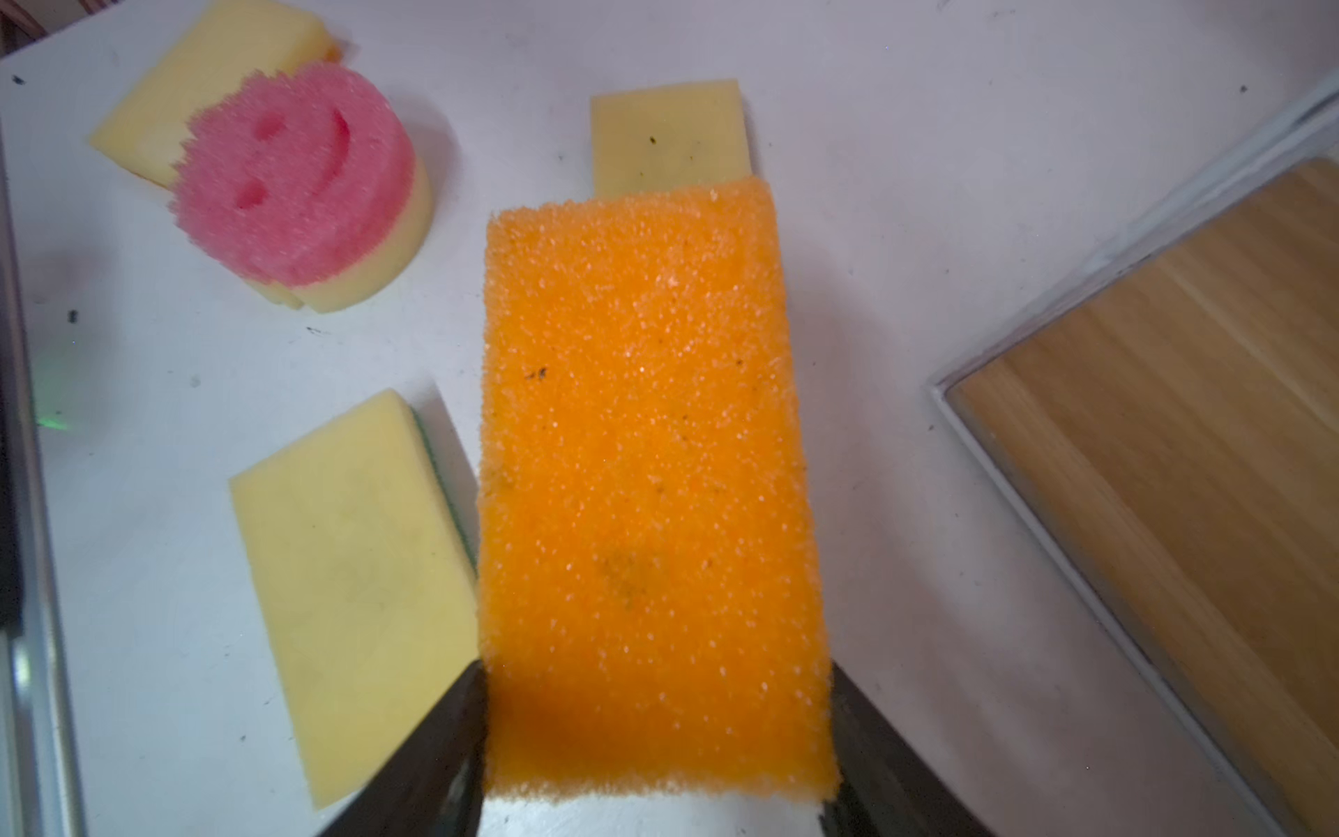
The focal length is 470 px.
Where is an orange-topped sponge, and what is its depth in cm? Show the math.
Position in the image: (636, 435)
Opposite edges: (478, 501), (808, 501)
Size in the image = 808 - 478 = 330 px
True size: about 7.1 cm
Distance = focal length * true size / size in the image = 470 * 7.1 / 330 = 10.1 cm
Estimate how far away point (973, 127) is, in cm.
22.9
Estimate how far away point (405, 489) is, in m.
0.175
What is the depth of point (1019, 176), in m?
0.218
